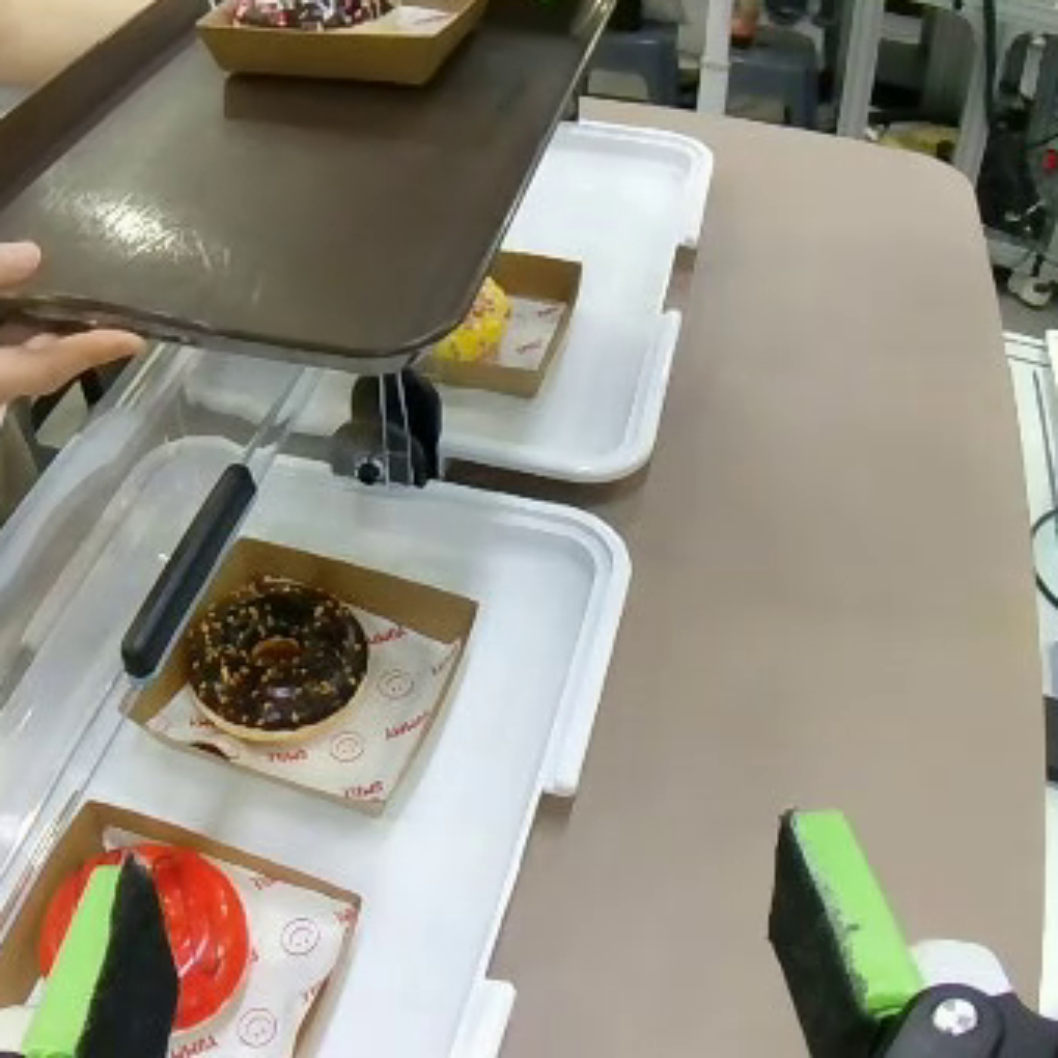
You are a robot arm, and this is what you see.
how far apart the tray at pixel [206, 206] and the brown cardboard box at pixel [505, 378]
Answer in centimeters. Number only.

27.0

Looking at the picture, what's the actual width of the chocolate donut at pixel [278, 655] in centimeters? Number only.

9.2

What is the distance between the camera and the brown cardboard box at pixel [505, 378] in centimeters? Number only.

71.5

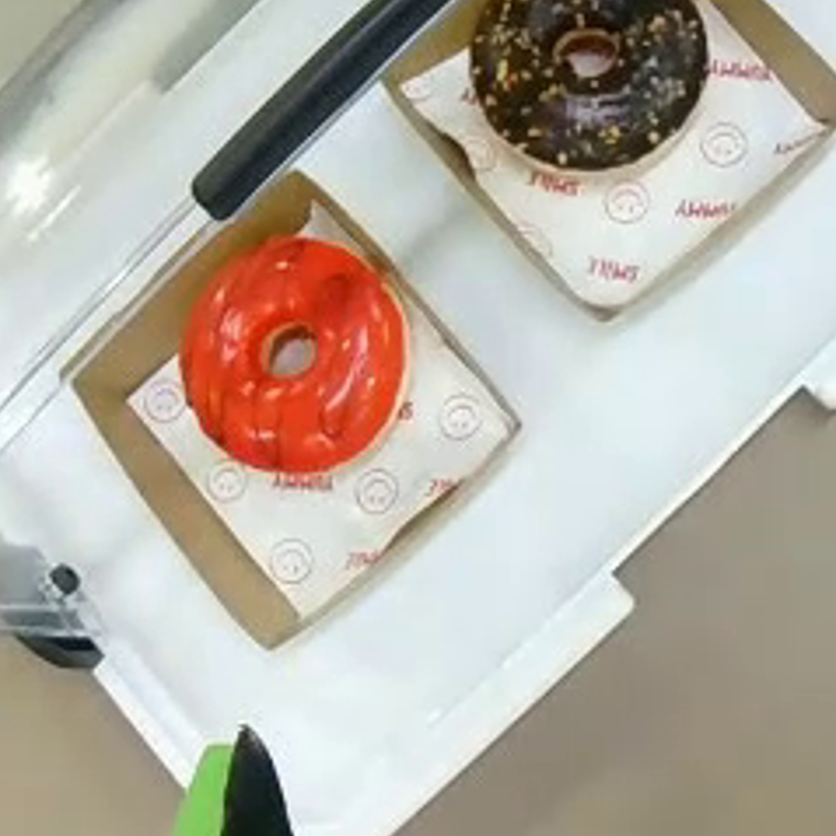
how far apart the chocolate donut at pixel [589, 57] and the brown cardboard box at pixel [806, 68]
Answer in centimeters. Number only.

8.4

Looking at the picture, what's the actual width of the red glazed donut at pixel [299, 418] in centimeters? Number only.

8.8

What is the distance between the camera and the red glazed donut at pixel [299, 418] in centimeters? Number only.

46.8

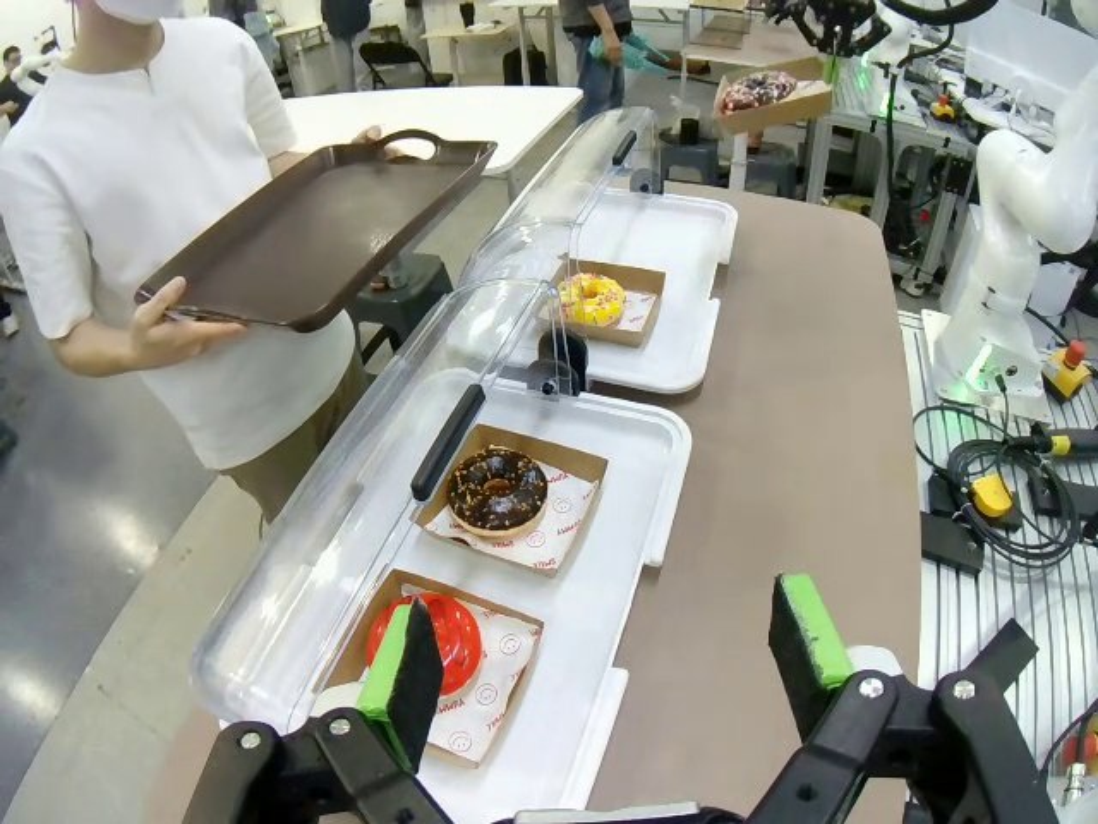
how far apart the tray at pixel [287, 258] and the brown cardboard box at pixel [573, 462]
Answer in centimeters. Number only.

34.0

What is the distance between the camera and the chocolate donut at pixel [498, 490] in centimeters? Number only.

56.2

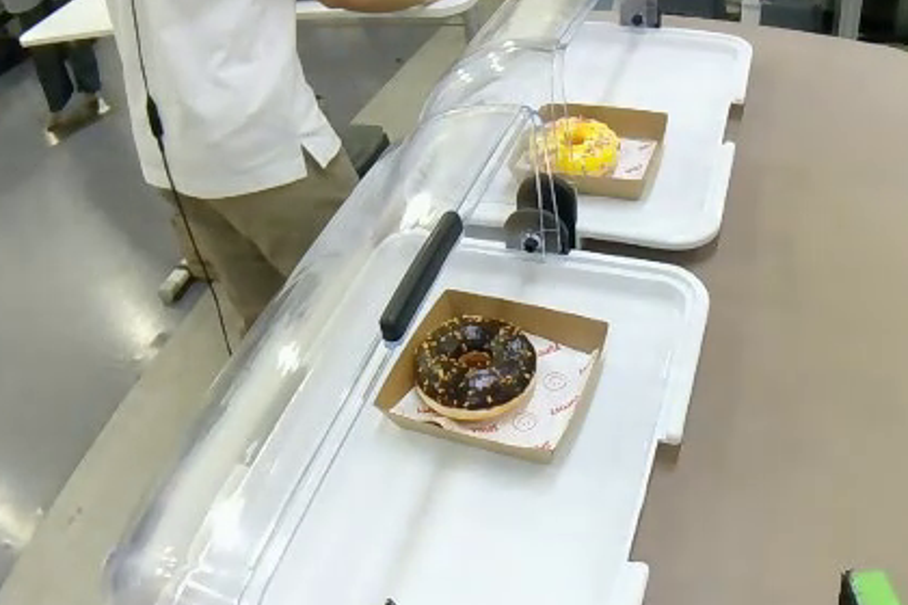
how far apart the yellow donut at pixel [582, 143] and the cardboard tray at pixel [586, 335]
Answer in centimeters. Number only.

27.0

What is the distance between the camera and the chocolate donut at pixel [476, 364] in centimeters? Number only.

57.8

